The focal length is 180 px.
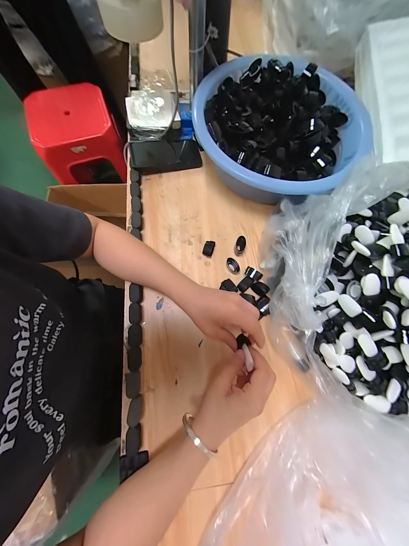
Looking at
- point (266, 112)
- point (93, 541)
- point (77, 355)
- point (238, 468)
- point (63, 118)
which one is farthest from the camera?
point (63, 118)

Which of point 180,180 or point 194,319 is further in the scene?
point 180,180

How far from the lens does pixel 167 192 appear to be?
41.8 cm

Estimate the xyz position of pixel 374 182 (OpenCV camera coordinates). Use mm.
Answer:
(261, -140, 275)

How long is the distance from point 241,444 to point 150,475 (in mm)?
146

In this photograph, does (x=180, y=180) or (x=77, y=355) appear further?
(x=180, y=180)

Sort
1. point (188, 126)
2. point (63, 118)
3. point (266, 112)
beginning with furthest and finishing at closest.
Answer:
point (63, 118) > point (188, 126) > point (266, 112)

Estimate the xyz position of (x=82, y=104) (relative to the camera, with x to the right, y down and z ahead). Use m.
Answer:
(-0.480, -0.660, 0.702)

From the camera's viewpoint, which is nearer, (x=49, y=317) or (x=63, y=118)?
(x=49, y=317)

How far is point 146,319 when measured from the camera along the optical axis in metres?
0.334

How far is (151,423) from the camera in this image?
0.946ft

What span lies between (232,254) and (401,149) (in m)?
0.361

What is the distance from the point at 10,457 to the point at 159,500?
0.167 meters

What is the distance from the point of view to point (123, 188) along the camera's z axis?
2.538 feet

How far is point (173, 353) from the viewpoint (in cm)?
32.4

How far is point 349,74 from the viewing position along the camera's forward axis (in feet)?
1.603

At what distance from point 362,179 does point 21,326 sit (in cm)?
48.7

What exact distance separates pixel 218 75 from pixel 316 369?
602 millimetres

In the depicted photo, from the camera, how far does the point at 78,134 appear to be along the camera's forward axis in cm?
73.6

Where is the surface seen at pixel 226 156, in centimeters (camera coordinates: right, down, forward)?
(3.7, -20.0, 30.8)

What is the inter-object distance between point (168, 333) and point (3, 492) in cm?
22.2

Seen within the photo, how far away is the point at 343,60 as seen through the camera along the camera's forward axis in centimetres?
46.3

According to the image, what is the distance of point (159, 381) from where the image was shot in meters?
0.307
